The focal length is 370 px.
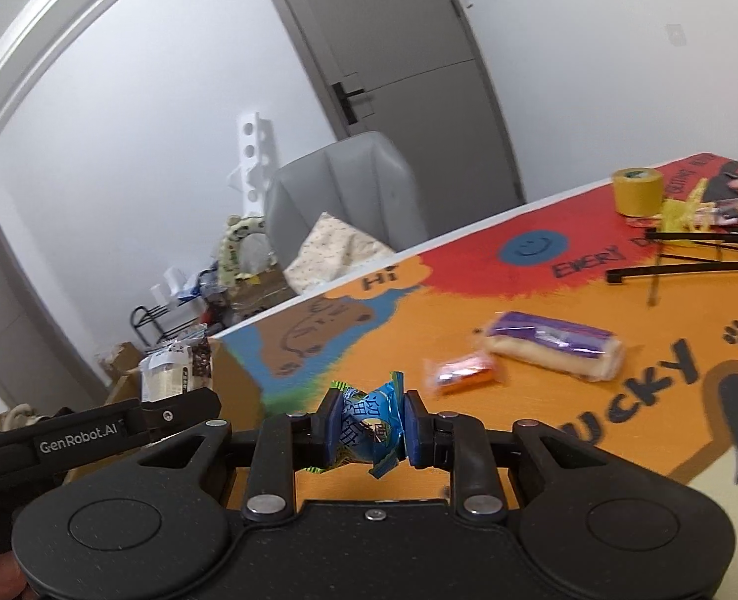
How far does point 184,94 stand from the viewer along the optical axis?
157.4 centimetres

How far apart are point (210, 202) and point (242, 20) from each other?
103.2 centimetres

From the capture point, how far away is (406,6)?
143.6cm

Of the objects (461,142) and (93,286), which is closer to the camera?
(461,142)

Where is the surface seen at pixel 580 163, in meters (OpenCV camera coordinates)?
(0.799, -0.523, 1.173)

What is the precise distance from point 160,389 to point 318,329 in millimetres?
315

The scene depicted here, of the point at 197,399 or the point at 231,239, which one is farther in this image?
the point at 231,239

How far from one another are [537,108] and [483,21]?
1.731 feet

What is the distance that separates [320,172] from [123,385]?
0.878 meters

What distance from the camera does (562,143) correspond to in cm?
125.0

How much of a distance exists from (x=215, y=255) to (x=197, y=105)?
879 millimetres

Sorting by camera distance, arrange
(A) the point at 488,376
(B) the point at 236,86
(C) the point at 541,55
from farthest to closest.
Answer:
1. (B) the point at 236,86
2. (C) the point at 541,55
3. (A) the point at 488,376

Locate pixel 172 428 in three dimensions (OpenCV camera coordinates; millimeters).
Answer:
(-81, 52, 131)

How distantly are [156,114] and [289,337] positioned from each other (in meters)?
1.870

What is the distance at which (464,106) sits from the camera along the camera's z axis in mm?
1714

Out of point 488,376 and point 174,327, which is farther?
point 174,327

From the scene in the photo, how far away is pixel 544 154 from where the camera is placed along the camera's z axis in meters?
1.456

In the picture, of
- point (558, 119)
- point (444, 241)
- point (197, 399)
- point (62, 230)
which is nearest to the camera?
point (197, 399)

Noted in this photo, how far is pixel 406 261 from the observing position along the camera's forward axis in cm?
55.2

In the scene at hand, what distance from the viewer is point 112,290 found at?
2.078 m

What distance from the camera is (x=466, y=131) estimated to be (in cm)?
178.5

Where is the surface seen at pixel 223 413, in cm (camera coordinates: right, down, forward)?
(-12.4, 9.5, 28.6)

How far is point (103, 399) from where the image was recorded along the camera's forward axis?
7.660ft
